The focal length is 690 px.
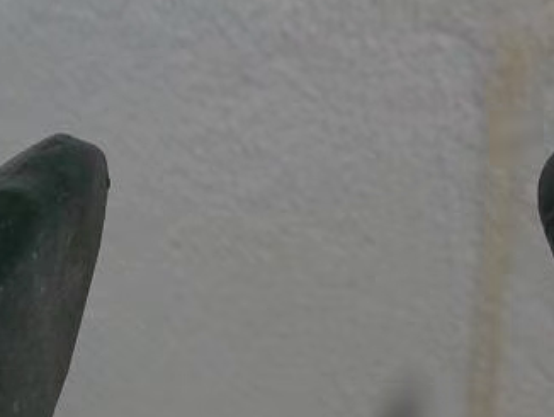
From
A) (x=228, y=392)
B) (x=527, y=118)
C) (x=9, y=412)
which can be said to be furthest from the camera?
(x=228, y=392)

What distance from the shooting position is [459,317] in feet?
0.57

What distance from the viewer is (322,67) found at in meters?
0.14

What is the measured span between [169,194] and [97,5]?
51 millimetres

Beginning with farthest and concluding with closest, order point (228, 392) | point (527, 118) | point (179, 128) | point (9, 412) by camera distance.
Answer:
point (228, 392), point (179, 128), point (527, 118), point (9, 412)

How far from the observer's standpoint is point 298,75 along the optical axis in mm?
146

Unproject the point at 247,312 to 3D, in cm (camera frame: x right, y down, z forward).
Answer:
(-0.8, 2.8, 19.5)

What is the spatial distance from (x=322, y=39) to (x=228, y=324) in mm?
93

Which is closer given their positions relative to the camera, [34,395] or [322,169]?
[34,395]

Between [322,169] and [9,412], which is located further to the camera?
[322,169]

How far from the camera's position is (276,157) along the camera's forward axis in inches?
6.34

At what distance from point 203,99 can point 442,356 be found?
90 millimetres

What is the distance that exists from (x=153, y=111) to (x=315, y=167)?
0.133 feet

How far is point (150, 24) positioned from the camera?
149 millimetres

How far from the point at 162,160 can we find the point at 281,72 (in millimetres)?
42

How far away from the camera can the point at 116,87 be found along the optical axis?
16.2cm

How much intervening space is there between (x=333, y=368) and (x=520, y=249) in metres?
0.07

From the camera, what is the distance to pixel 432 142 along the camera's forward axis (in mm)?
146

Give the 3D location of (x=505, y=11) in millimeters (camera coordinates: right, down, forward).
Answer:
(43, -37, 126)

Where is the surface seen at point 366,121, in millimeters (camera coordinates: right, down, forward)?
(19, -19, 148)

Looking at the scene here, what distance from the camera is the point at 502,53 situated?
5.14 inches

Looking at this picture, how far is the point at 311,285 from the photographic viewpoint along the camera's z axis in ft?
0.59

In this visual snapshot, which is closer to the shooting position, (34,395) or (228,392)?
(34,395)
